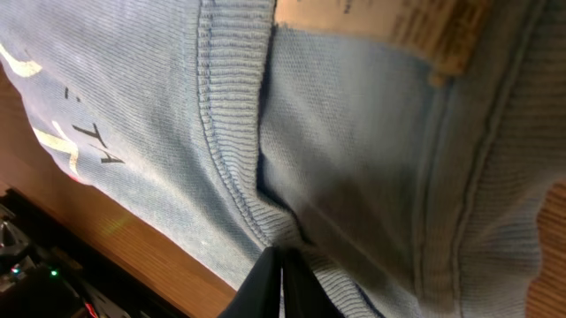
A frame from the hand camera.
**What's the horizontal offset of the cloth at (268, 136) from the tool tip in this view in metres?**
0.003m to the left

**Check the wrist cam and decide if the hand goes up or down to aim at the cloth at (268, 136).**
up

